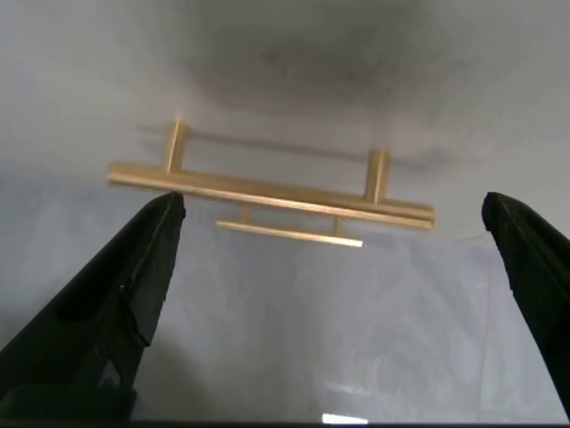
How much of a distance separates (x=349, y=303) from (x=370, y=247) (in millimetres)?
89

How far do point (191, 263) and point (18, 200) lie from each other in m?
0.293

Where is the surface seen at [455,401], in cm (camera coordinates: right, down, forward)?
(24.7, 27.3, 56.8)

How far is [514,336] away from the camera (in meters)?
0.572

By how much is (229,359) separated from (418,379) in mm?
281

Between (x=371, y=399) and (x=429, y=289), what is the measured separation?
18.2cm

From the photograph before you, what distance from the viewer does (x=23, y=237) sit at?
2.110ft

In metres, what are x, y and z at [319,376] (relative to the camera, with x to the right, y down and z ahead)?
(0.051, 0.239, 0.589)

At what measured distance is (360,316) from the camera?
1.943 ft

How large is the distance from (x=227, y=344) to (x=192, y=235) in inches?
6.81

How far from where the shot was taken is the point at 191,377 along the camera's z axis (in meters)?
0.608

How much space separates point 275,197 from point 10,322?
24.41 inches

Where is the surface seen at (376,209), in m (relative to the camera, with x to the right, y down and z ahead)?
(0.046, -0.002, 0.201)

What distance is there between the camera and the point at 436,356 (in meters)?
0.578

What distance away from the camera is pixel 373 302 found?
1.945ft

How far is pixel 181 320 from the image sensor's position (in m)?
0.612

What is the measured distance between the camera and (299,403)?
0.589 meters

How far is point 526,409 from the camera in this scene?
1.832 ft
